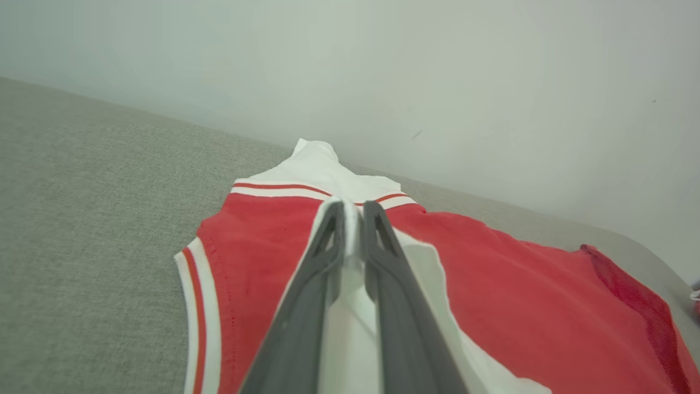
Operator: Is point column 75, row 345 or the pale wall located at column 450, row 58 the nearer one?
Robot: point column 75, row 345
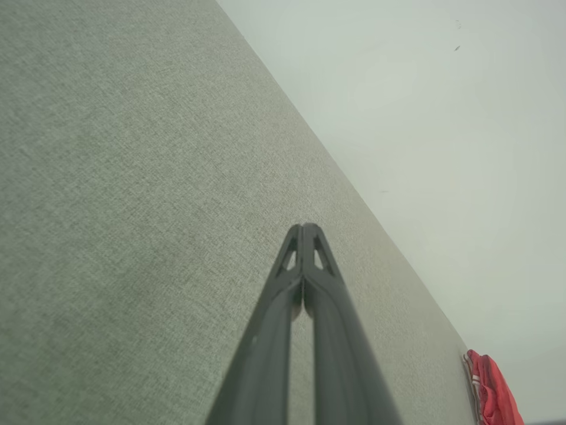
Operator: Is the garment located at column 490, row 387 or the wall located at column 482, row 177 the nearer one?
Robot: the garment
